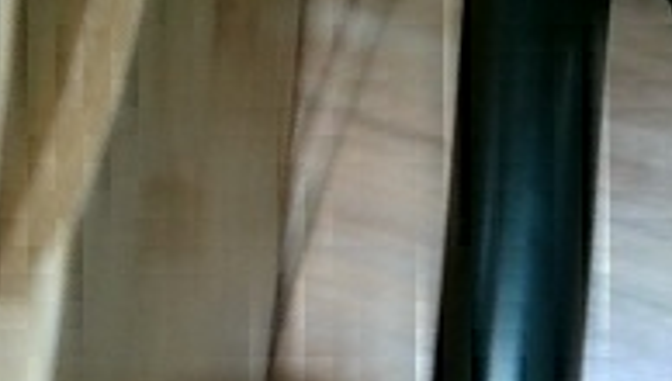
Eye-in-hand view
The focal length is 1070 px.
(1) Measure how far the spot at pixel (x=607, y=161) and the spot at pixel (x=420, y=102) are from each other. (Unit: inches) Digits only.
Solution: 1.6
(2) Estimate the camera's range to the spot at pixel (x=393, y=320). (Unit: inches) Digits only.
Solution: 8.5
(3) From where this photo was taken, how far away is the spot at pixel (x=278, y=185), in inches? Digits only.
Solution: 8.5
(4) 10 inches: is the spot at pixel (x=434, y=185) farther than that from the camera? Reply YES or NO.
Solution: NO.
(5) Report the depth value at the spot at pixel (x=320, y=230). (Unit: inches) Digits only.
Solution: 8.6
